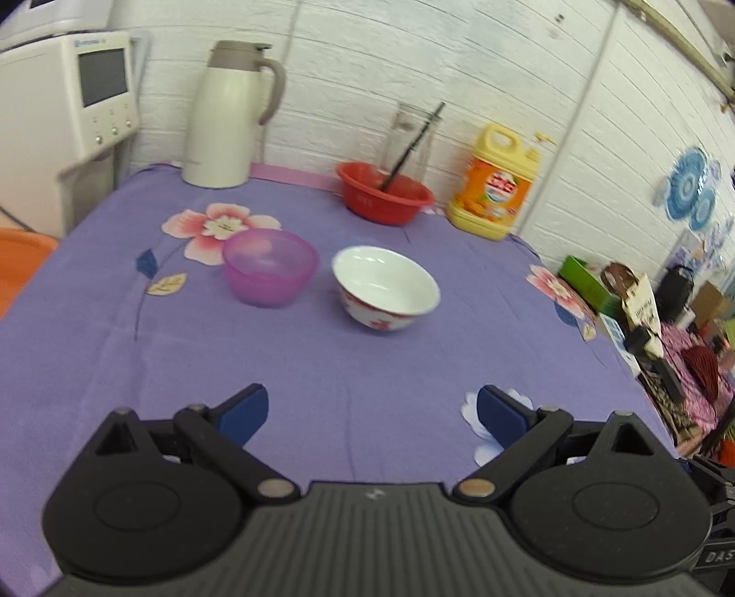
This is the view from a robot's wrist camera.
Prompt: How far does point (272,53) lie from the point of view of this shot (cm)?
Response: About 48.2 centimeters

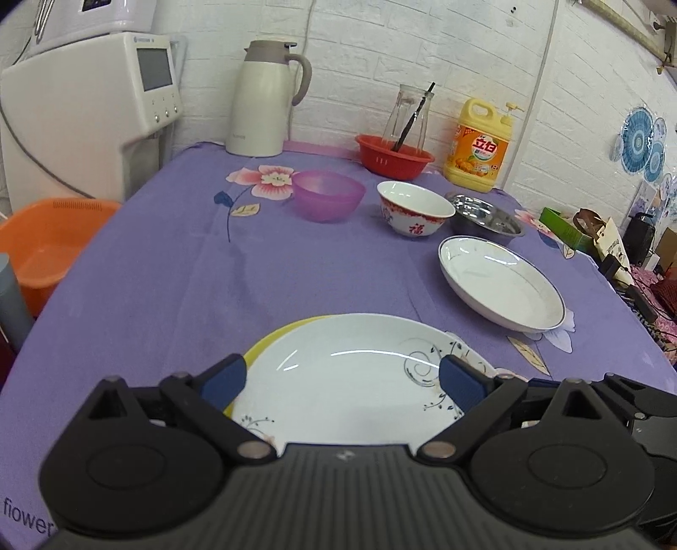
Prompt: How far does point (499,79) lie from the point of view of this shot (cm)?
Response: About 66.5 centimeters

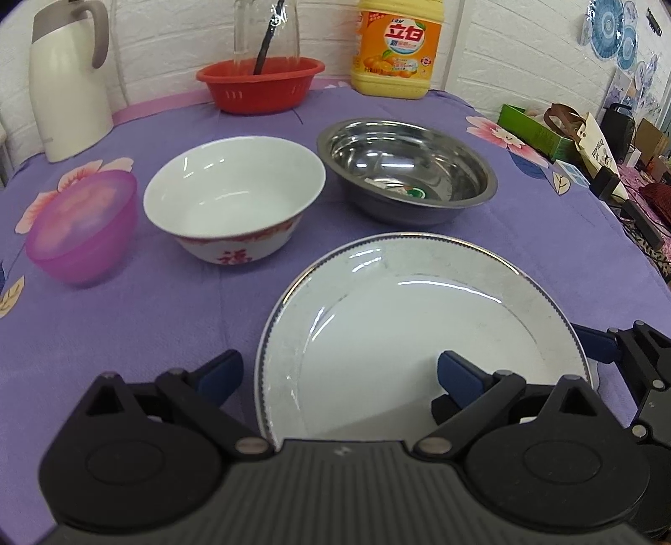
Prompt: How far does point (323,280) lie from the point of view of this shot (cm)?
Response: About 15.8 centimeters

